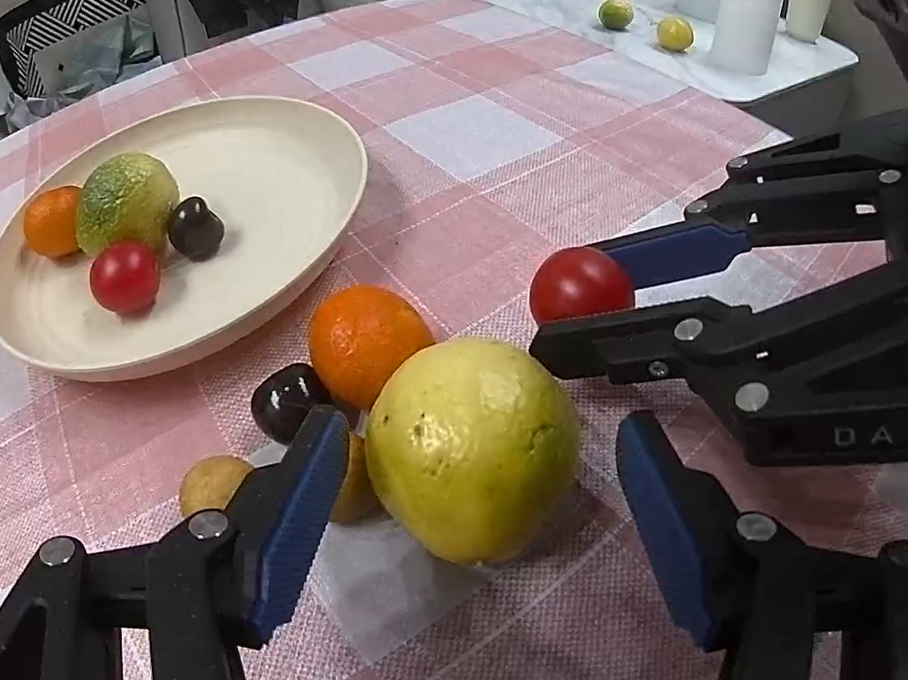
Name the smaller of the two real objects: the red tomato seen at <126, 269> or the big yellow-green fruit seen at <472, 433>.

The red tomato.

Imagine the robot picked up the plate seen at <279, 169> and placed it at the red tomato seen at <126, 269>. Would it have moved the object closer to the camera or farther from the camera?

Closer.

Taking the big yellow-green fruit seen at <472, 433> as the reference, is the plate seen at <279, 169> closer or farther from the camera's point of view?

Farther.

Looking at this image, is the red tomato seen at <126, 269> placed to the right or the left of the big yellow-green fruit seen at <472, 433>?

Left.

Toward the plate seen at <279, 169>: must the big yellow-green fruit seen at <472, 433> shift left or right in the frame?

Left.

With the red tomato seen at <126, 269> as the reference, is the big yellow-green fruit seen at <472, 433> down or up on screen?

Down.

